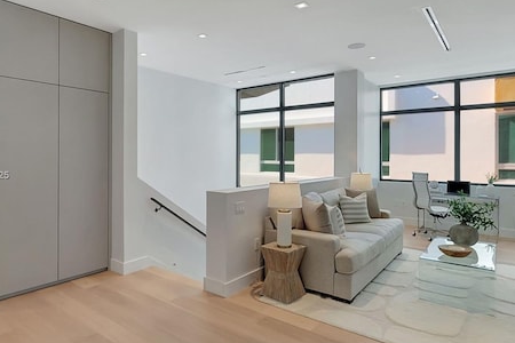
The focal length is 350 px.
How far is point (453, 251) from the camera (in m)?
3.807
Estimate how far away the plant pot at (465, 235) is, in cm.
395.3
